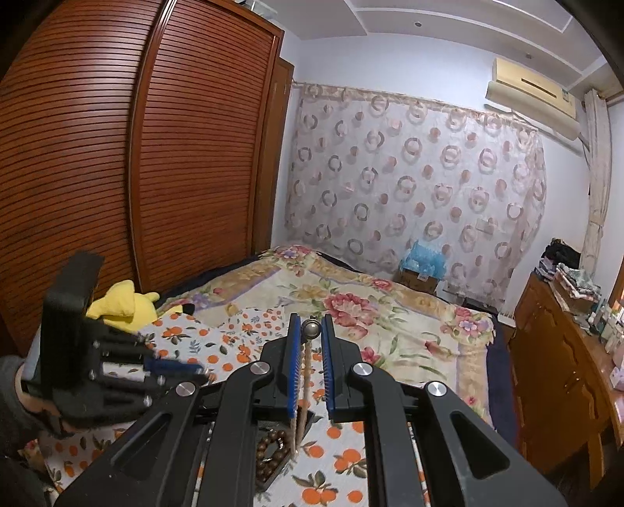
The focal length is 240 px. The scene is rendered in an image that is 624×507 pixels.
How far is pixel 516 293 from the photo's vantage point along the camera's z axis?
148.2 cm

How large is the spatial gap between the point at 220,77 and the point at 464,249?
201.7 cm

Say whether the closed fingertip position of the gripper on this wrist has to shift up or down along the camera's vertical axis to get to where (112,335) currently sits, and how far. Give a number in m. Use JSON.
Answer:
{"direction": "down", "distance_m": 0.033}

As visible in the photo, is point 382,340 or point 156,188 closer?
point 156,188

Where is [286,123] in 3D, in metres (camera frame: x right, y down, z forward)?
(-0.231, -1.339, 2.009)

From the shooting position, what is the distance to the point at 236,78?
0.86 metres

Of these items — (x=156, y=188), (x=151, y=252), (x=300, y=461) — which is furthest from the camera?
(x=151, y=252)

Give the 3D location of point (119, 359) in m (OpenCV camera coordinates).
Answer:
(-0.180, 0.091, 0.159)

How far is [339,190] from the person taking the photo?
205.5cm

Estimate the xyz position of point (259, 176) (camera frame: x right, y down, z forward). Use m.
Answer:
(-0.291, -0.495, 1.295)

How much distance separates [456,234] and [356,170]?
3.299ft

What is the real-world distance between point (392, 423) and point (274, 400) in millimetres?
38

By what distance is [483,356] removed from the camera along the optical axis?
2.778 ft

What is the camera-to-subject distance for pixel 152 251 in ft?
2.79

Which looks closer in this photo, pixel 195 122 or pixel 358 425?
pixel 358 425

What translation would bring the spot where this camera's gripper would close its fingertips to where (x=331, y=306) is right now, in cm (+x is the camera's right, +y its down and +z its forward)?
(9.8, 16.9, 99.6)

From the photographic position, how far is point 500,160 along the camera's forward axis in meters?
1.29

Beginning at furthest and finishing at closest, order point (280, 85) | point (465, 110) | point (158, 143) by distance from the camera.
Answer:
point (280, 85), point (465, 110), point (158, 143)

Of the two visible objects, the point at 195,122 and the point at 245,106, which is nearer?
the point at 195,122

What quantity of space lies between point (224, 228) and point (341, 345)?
1228mm

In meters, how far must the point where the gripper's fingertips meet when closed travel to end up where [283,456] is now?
0.24

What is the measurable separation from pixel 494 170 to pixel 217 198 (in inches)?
76.53

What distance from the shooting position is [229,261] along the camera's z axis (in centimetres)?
132.5

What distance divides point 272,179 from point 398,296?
5.094 feet

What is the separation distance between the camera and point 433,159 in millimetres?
1595

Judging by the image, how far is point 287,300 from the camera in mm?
1118

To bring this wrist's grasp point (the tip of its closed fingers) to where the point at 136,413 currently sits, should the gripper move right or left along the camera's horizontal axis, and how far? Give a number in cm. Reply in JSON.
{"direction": "left", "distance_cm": 12.5}
